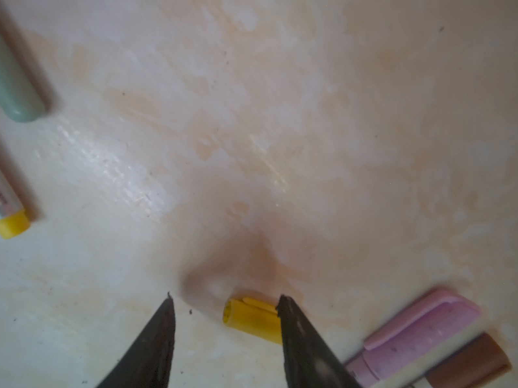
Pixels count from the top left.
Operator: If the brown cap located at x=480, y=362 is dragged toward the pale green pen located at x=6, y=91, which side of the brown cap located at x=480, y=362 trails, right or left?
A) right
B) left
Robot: A
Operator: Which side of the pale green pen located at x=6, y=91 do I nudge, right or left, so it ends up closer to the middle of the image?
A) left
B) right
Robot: A
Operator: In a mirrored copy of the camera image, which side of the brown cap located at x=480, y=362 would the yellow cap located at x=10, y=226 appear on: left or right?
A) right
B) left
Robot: A
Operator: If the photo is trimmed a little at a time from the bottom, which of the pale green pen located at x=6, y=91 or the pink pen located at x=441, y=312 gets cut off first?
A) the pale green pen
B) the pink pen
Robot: B
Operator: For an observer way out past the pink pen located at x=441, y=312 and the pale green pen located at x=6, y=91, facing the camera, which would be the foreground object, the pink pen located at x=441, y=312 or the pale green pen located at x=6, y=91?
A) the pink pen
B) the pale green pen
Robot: A
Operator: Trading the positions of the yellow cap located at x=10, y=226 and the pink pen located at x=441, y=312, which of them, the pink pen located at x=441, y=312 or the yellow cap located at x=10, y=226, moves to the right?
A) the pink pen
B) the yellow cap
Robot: B
